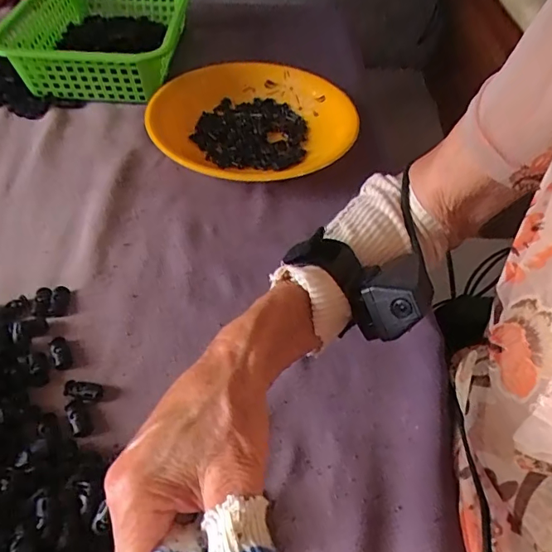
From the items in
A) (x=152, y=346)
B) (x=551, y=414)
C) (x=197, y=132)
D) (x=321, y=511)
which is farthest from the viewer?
(x=197, y=132)

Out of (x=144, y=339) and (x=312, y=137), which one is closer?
(x=144, y=339)

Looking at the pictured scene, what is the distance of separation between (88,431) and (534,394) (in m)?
0.29

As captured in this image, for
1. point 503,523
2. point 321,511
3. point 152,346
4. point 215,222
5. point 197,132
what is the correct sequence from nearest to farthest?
point 503,523 < point 321,511 < point 152,346 < point 215,222 < point 197,132

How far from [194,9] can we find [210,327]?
20.87 inches

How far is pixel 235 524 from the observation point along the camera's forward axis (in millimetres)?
177

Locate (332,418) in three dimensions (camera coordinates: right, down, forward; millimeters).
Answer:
(43, 109, 360)

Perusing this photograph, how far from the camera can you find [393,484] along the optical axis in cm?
32.9

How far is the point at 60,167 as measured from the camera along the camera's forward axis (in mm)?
535

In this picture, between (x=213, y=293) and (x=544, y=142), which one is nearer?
(x=544, y=142)

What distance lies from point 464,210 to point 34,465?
330mm

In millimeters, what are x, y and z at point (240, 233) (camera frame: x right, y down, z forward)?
(-36, -44, 482)

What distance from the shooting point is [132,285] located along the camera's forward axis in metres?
0.43

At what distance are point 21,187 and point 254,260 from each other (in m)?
0.27

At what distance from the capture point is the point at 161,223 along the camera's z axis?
1.596 feet

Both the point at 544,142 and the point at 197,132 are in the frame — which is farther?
the point at 197,132

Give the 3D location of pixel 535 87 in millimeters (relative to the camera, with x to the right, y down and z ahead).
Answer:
(133, -97, 241)

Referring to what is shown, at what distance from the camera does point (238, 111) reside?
2.014 feet

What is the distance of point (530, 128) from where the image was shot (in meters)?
0.25

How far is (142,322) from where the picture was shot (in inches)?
15.97

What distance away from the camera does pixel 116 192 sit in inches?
20.01

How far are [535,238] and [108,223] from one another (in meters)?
0.38

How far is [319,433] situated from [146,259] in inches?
9.10
